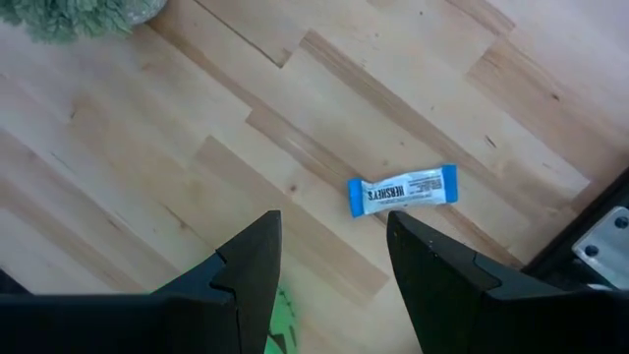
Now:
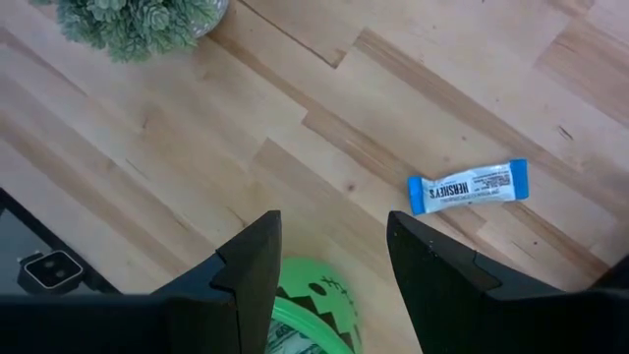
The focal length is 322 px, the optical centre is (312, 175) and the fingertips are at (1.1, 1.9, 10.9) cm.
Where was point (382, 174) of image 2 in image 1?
[324, 176]
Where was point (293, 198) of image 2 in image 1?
[235, 197]
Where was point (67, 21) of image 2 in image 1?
out of view
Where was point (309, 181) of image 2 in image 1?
[251, 181]
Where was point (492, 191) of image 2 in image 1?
[426, 194]
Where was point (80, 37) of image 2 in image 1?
out of view
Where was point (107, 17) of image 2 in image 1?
out of view
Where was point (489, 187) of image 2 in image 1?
[422, 190]
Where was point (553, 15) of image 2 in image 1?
[480, 32]
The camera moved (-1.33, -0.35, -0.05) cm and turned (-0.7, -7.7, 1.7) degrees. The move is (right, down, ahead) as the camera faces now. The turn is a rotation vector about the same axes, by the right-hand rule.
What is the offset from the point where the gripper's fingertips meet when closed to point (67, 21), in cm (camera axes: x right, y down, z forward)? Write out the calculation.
In image 1: out of view, so can't triangulate
Depth by eye: about 21.5 cm
Right of the camera: about -16.6 cm
Down from the camera: about -10.4 cm
Offset = (right, down, depth) - fingertips = (-16.6, -10.4, 21.5) - (1.1, 1.9, 10.9) = (-17.7, -12.3, 10.6) cm
Would the fingertips close on that exact spot? no
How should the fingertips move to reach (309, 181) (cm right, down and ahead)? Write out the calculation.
In image 1: (251, 181)
Lens distortion: small
With the camera's turn undone = (251, 181) rotated by (0.7, 7.7, -1.7) degrees = (295, 178)
Shift in x = 295 - 309 = -14 px
Pixels from centre = 295 - 312 = -17 px
Depth = (focal length * move right - pixels from centre * move ahead) / shift = (322 * (-1.33) - (-17) * (-0.05)) / (-14) = (-428.26 - 0.85) / (-14) = -429.11 / (-14) = 30.7 cm
Right of the camera = (x - centre x) * depth / focal length = (309 - 312) * 30.7 / 322 = -0.3 cm
Down from the camera = (y - centre y) * depth / focal length = (181 - 175) * 30.7 / 322 = 0.6 cm
Offset = (right, down, depth) - fingertips = (-0.3, 0.6, 30.7) - (1.1, 1.9, 10.9) = (-1.4, -1.3, 19.8) cm
Would the fingertips close on that exact spot? no
